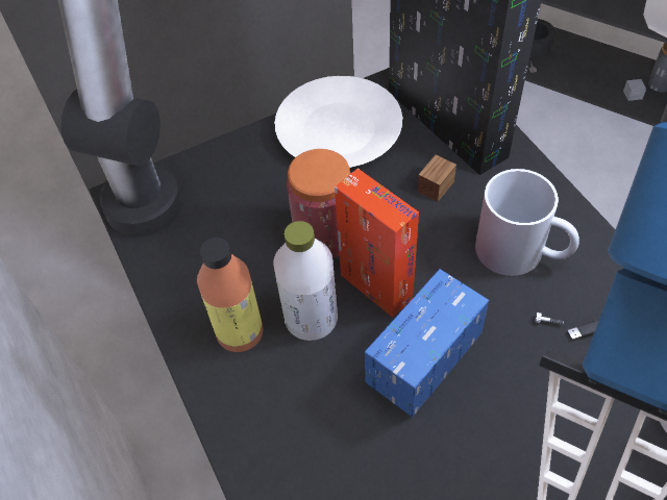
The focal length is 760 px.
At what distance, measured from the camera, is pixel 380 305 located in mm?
911

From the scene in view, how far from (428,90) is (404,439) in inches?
18.39

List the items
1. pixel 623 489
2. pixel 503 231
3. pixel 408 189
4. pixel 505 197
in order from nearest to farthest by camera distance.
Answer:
pixel 623 489
pixel 503 231
pixel 505 197
pixel 408 189

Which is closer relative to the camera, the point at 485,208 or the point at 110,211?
the point at 485,208

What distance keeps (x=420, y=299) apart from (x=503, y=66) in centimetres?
28.7

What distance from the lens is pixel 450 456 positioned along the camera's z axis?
80.8 cm

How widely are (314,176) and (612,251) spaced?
1.741 feet

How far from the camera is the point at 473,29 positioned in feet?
2.865

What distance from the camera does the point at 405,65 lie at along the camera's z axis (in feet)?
3.419

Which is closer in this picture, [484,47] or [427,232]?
[484,47]

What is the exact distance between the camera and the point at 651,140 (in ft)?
1.175

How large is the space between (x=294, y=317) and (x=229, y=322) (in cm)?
7.3

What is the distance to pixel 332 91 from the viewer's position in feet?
3.659

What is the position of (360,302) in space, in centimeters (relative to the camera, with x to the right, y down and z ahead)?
(3.2, 6.3, 92.1)

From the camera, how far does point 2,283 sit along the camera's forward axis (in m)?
1.005

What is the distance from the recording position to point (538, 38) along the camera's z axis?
2263 mm

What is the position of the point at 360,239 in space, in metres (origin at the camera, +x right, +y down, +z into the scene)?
(0.029, -0.012, 0.838)

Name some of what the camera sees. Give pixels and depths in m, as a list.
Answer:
- bottle [305,283]: 0.797 m
- USB stick [583,330]: 0.877 m
- jar [317,192]: 0.855 m
- plate [340,119]: 1.093 m
